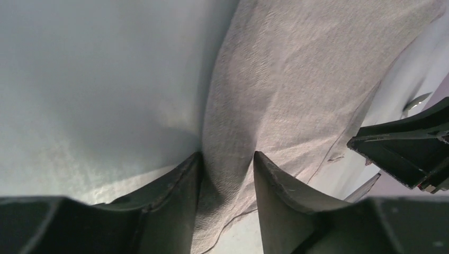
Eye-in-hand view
Prompt: What's the left-right separation from the fingertips to the cloth near 309,53? [inches]
Response: 2.3 inches right to line up with the cloth near 309,53.

Prompt: Please report the distance between the lens and the cloth near 309,53. [inches]
Response: The cloth near 309,53 sits about 6.0 inches away.

